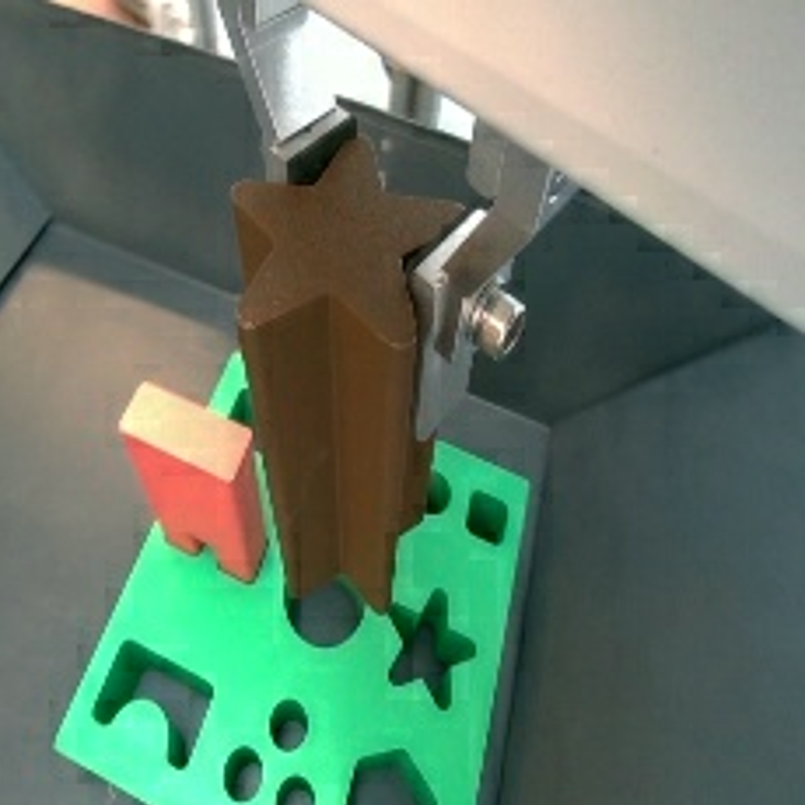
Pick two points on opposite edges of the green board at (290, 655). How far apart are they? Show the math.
Actual span ≈ 23.6 cm
Opposite edges: (109, 624), (495, 691)
Span in the image = √((495 − 109)² + (691 − 624)²) = 392 px
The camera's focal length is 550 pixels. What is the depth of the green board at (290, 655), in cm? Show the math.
Distance from the camera = focal length × actual span / span in the image = 550 × 23.6 / 392 = 33.1 cm
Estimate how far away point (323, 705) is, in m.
0.319
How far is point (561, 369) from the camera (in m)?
0.432
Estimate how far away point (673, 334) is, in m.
0.385
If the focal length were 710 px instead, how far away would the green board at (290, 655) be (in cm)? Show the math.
Distance from the camera = focal length × actual span / span in the image = 710 × 23.6 / 392 = 42.7 cm
